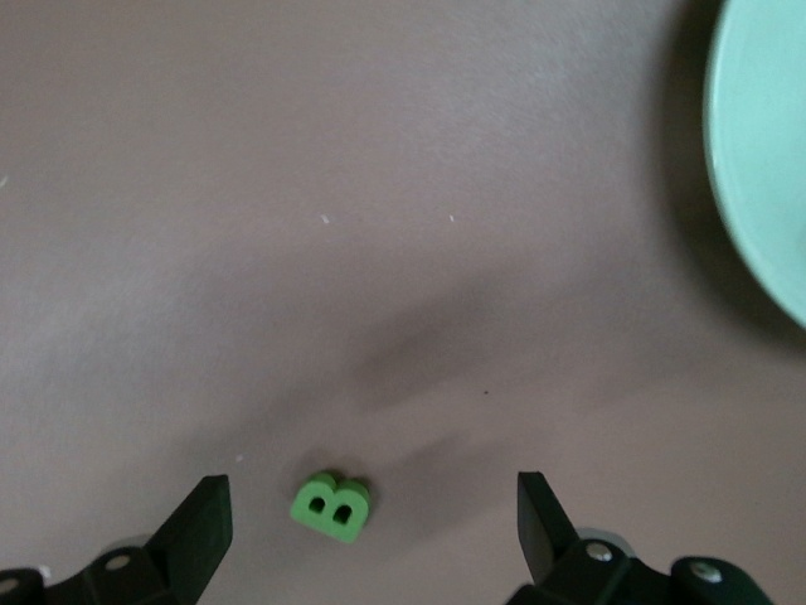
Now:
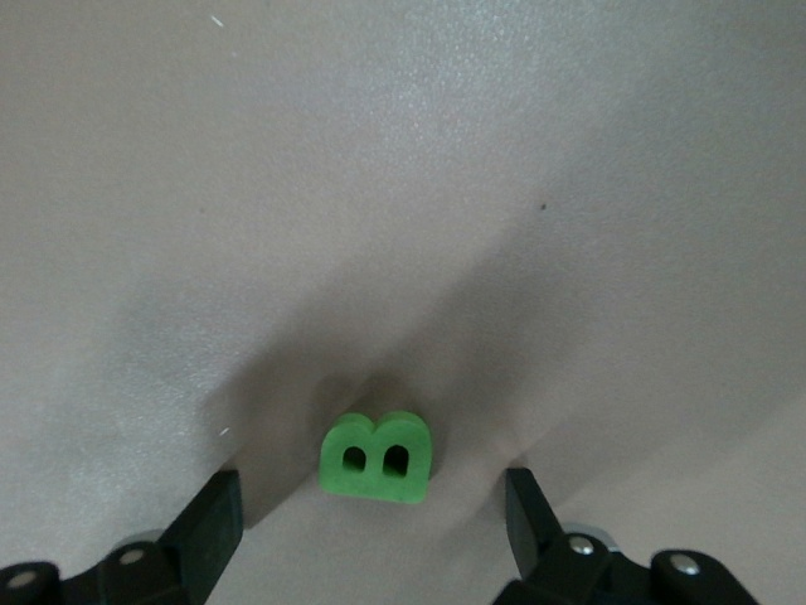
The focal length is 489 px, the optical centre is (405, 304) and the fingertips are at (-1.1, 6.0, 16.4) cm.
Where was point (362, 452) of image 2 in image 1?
[323, 502]
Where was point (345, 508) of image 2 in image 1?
[300, 529]
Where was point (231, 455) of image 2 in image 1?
[227, 468]
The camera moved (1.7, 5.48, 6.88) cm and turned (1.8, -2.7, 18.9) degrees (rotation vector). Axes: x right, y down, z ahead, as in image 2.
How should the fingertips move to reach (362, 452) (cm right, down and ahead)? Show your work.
Match in image 1: (323, 502)
Lens distortion: small
Without the rotation = (323, 502) rotated by (-1.8, 2.7, -18.9) degrees = (417, 531)
Parallax in y = 531 - 452 = 79 px
Pixels from centre = 531 - 304 = 227 px
Depth = (focal length * move down - pixels from centre * move ahead) / parallax = (489 * 5.48 - 227 * 6.88) / 79 = (2679.72 - 1561.76) / 79 = 1117.96 / 79 = 14.2 cm
Right of the camera = (x - centre x) * depth / focal length = (362 - 405) * 14.2 / 489 = -1.2 cm
Down from the camera = (y - centre y) * depth / focal length = (452 - 304) * 14.2 / 489 = 4.3 cm
Offset = (right, down, depth) - fingertips = (-1.2, 4.3, 14.2) - (-1.1, 6.0, 16.4) = (-0.1, -1.7, -2.2) cm
Is that point where the fingertips would close? no
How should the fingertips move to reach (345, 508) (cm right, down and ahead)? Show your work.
Match in image 1: (300, 529)
Lens distortion: small
Without the rotation = (300, 529) rotated by (-1.8, 2.7, -18.9) degrees = (404, 565)
Parallax in x = 404 - 345 = 59 px
Pixels from centre = 404 - 405 = -1 px
Depth = (focal length * move right - pixels from centre * move ahead) / parallax = (489 * 1.7 - (-1) * 6.88) / 59 = (831.3 - (-6.88)) / 59 = 838.18 / 59 = 14.2 cm
Right of the camera = (x - centre x) * depth / focal length = (345 - 405) * 14.2 / 489 = -1.7 cm
Down from the camera = (y - centre y) * depth / focal length = (508 - 304) * 14.2 / 489 = 5.9 cm
Offset = (right, down, depth) - fingertips = (-1.7, 5.9, 14.2) - (-1.1, 6.0, 16.4) = (-0.6, -0.1, -2.2) cm
Is that point where the fingertips would close? yes
